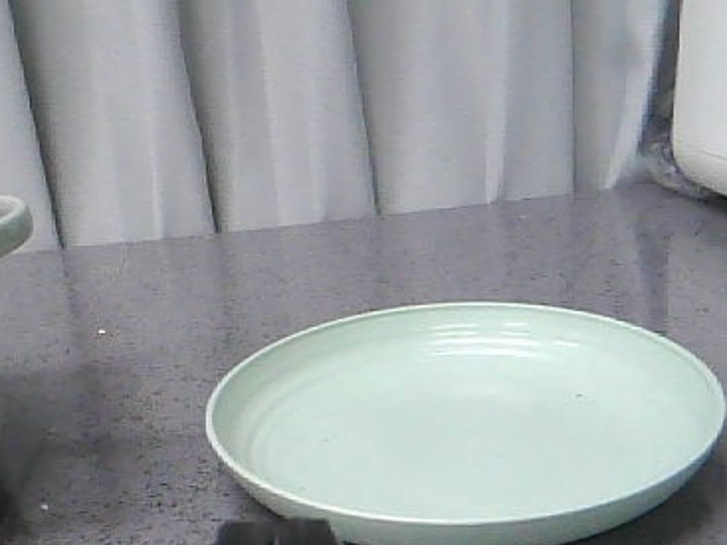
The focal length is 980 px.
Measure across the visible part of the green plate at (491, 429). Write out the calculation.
True size ~ 18.6 cm
Edge pixels: (205, 429), (722, 429)
Size in the image = 722 - 205 = 517 px
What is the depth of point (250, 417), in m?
0.42
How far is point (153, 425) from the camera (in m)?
0.46
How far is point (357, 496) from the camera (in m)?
0.37
